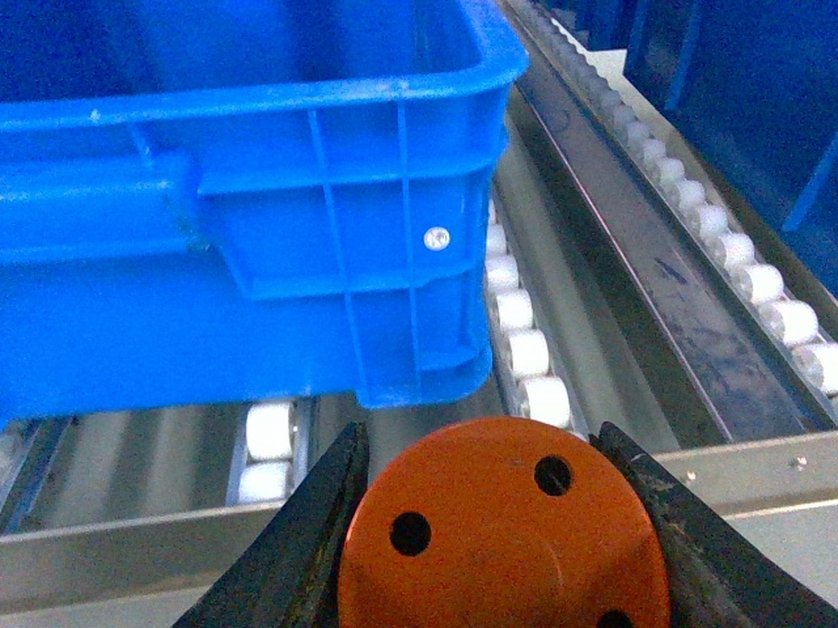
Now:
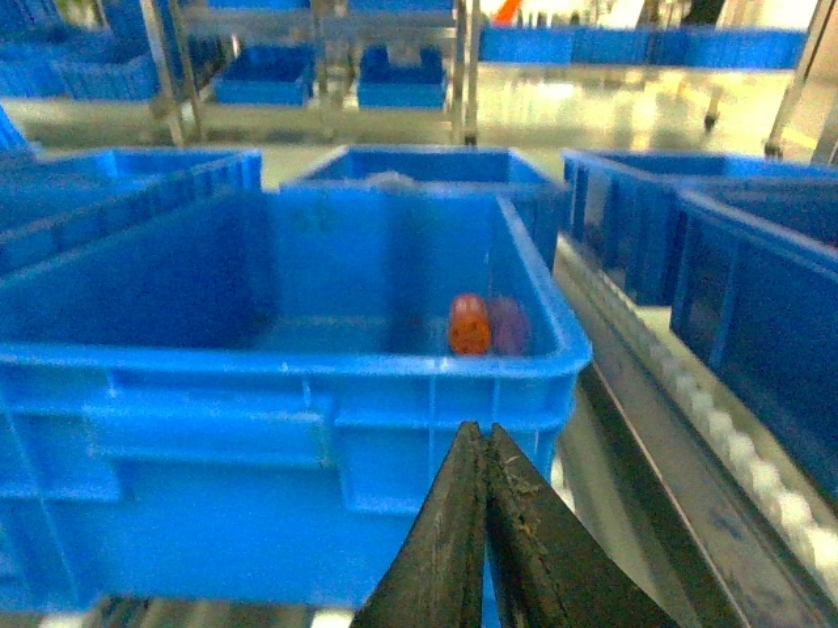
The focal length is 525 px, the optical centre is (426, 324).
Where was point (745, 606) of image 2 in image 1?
[684, 345]
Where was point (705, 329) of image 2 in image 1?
[662, 72]
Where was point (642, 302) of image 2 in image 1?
[594, 46]
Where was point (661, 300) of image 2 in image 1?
[616, 40]
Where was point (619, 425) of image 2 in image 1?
[566, 183]
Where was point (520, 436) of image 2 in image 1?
[442, 185]
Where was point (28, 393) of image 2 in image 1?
out of view
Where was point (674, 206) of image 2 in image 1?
out of view
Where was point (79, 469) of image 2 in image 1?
out of view
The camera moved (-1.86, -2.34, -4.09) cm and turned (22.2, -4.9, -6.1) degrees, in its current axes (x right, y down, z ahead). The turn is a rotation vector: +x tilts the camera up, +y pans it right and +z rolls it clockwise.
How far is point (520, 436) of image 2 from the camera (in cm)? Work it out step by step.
Match in image 1: (442, 185)
Lens distortion: small
Corrected for the turn = (442, 185) rotated by (-22.2, 4.9, 6.1) degrees = (490, 396)
Disparity in y = 396 − 436 = -40 px
Pixels from centre = 396 − 324 = 72 px
Depth = (focal length × move down − pixels from centre × move ahead) / disparity = (525 × (-2.34) − 72 × (-4.09)) / (-40) = (-1228.5 − (-294.48)) / (-40) = -934.02 / (-40) = 23.4 cm
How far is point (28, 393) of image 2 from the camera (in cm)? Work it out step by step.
Match in image 1: out of view, so can't triangulate
Depth by eye ≈ 22.9 cm
